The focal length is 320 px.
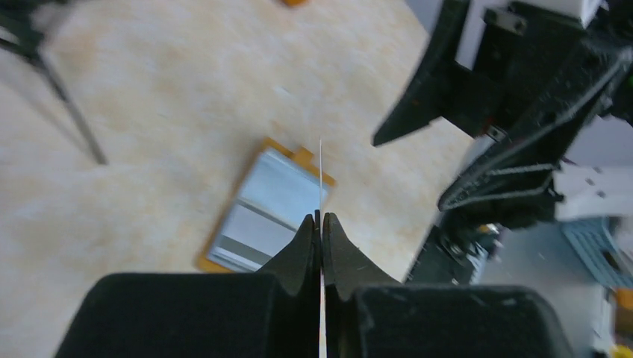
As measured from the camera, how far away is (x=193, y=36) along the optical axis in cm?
37.0

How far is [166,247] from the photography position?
304mm

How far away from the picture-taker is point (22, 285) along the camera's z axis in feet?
0.802

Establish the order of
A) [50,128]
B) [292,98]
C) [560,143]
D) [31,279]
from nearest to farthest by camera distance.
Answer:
[560,143]
[31,279]
[50,128]
[292,98]

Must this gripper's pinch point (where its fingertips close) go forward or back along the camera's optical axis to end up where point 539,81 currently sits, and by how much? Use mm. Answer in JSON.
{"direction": "forward", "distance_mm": 58}

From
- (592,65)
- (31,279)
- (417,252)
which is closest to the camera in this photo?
(592,65)

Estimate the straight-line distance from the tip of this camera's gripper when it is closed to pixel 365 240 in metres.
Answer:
0.300

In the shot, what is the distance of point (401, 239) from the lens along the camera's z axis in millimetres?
475

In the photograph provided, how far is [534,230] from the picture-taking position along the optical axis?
682mm

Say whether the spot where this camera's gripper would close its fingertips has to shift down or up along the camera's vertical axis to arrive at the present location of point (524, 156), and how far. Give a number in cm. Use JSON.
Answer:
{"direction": "up", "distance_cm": 3.4}

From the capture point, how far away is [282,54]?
43.5cm

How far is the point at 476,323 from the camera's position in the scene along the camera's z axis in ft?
0.100

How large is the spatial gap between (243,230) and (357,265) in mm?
267

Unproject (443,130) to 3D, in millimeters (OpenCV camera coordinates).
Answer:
(226, -89, 597)

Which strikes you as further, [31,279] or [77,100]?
[77,100]

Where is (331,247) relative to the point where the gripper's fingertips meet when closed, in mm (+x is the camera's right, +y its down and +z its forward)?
(3, 2, -49)

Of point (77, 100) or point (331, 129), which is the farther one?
point (331, 129)

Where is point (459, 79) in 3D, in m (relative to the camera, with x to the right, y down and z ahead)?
(0.112, -0.081, 0.261)

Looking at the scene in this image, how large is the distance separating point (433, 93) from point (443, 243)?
1.045 feet

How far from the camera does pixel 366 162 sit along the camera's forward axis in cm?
47.1

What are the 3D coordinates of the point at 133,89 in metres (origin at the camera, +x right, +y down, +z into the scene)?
(-0.189, -0.090, 0.321)

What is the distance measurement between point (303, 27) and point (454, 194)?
1.194 ft

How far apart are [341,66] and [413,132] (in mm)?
255

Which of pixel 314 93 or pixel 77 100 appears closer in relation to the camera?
pixel 77 100

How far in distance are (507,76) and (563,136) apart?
0.191 feet

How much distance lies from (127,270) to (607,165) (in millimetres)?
860

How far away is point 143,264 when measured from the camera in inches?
11.45
